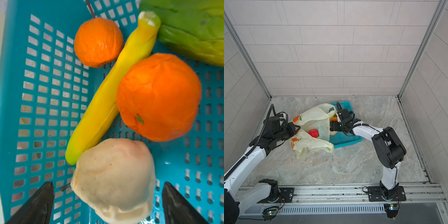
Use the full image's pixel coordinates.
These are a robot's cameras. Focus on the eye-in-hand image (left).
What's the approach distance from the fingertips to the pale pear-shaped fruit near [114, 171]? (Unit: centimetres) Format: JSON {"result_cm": 1.4}
